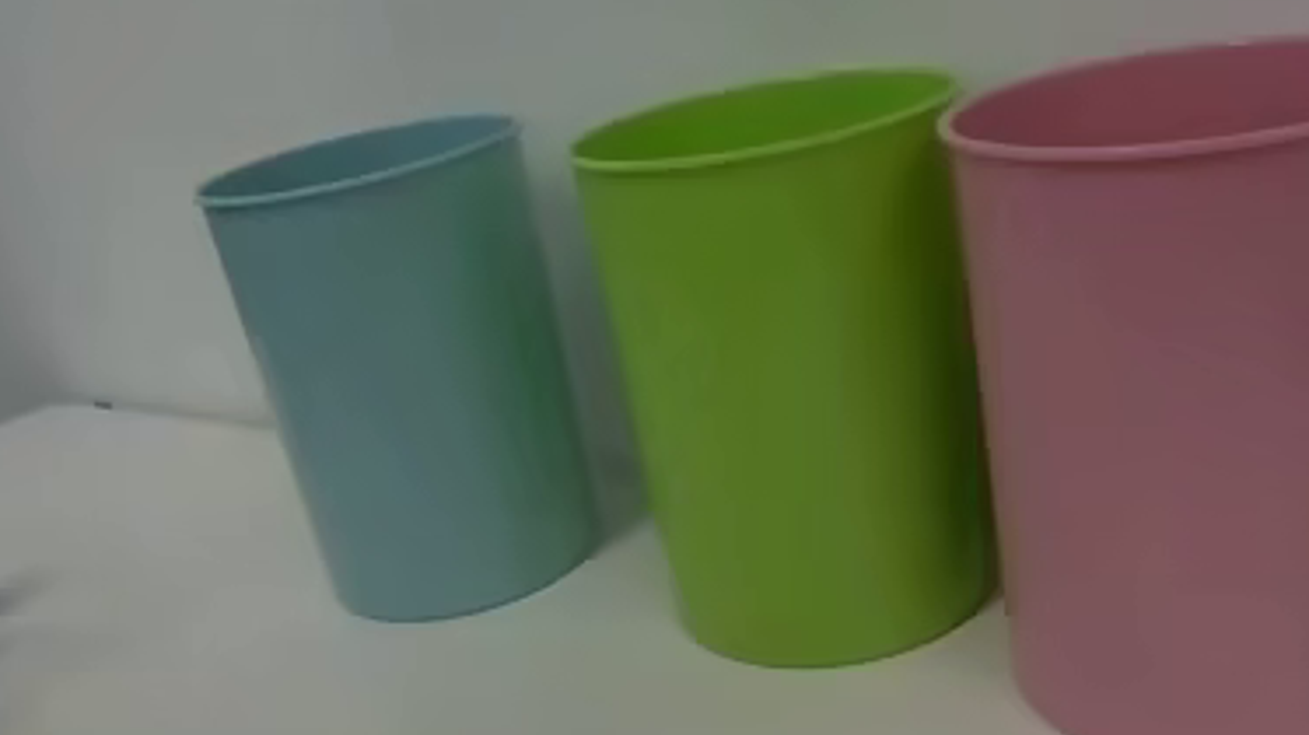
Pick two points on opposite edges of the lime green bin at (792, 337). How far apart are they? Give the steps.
True span ≈ 24.9 cm
Edges: (757, 85), (853, 658)
Span in pixels = √((853 − 757)² + (658 − 85)²) = 581 px
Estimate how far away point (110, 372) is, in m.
1.065
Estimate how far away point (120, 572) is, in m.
0.808
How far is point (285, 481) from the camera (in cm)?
89.5
